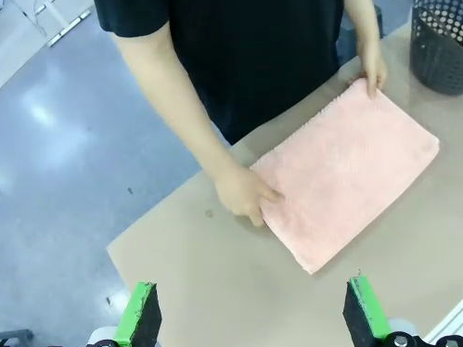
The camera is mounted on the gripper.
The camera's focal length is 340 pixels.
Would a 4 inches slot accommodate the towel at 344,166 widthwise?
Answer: no
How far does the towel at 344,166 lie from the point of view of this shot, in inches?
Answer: 28.1
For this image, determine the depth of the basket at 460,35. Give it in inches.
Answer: 28.6
